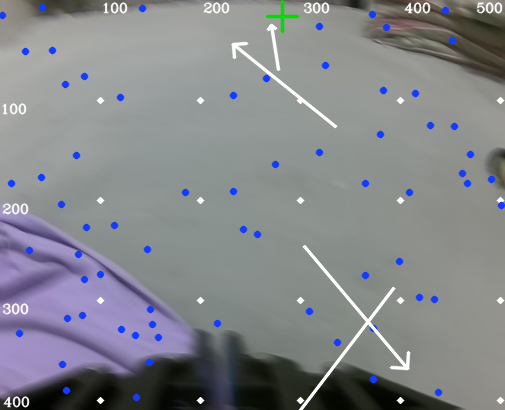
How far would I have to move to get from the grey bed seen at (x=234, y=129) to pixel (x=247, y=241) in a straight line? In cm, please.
Estimated: 14.8 centimeters.
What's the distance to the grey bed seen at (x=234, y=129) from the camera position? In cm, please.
32.8 centimeters or so.
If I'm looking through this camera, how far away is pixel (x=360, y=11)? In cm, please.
The depth is 112.3 centimeters.
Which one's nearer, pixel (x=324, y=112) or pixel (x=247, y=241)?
Pixel (x=247, y=241) sits closer.
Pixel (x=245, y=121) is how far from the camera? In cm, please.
Around 34.0 centimeters.
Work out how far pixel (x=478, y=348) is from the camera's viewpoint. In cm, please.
Roughly 15.4 centimeters from the viewpoint.
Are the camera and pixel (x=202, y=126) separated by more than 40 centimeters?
No
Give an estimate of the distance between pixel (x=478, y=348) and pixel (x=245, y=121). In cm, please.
Looks like 27.7 centimeters.
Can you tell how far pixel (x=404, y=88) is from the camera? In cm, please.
I'd say 44.9 centimeters.
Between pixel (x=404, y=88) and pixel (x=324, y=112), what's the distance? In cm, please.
It comes to 17.8 centimeters.
